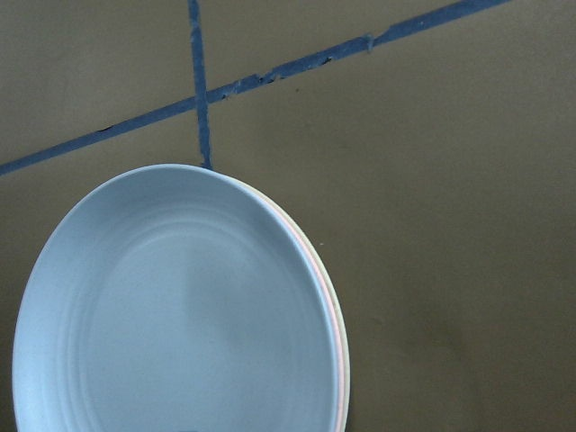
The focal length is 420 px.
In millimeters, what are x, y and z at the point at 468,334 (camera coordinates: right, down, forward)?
(94, 62, 217)

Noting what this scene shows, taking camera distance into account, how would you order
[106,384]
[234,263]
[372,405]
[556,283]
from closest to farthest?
[556,283]
[372,405]
[234,263]
[106,384]

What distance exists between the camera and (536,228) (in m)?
0.210

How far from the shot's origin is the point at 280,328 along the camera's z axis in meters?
0.239

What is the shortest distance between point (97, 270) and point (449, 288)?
9.13 inches

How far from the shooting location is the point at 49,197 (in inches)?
14.37

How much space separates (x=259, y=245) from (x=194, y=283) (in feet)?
0.181

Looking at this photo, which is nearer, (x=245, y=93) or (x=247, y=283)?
(x=247, y=283)

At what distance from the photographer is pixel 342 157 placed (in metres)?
0.257

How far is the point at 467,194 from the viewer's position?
22.5 cm

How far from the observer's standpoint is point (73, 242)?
28.7 centimetres

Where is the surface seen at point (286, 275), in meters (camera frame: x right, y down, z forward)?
(-0.001, 0.035, 0.237)

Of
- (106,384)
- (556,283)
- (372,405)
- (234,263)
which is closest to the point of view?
(556,283)

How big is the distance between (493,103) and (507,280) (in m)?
0.095

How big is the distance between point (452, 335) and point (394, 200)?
0.079 m

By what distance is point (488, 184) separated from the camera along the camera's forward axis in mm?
222

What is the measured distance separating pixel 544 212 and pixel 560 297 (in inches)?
1.66

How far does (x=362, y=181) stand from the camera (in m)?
0.250

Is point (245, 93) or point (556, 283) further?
point (245, 93)

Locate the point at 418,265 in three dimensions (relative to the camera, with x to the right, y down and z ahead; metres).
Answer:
(0.072, 0.028, 0.232)

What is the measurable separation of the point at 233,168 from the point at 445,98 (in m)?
0.142

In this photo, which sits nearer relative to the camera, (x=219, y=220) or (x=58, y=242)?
(x=219, y=220)

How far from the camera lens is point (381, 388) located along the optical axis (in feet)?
0.758
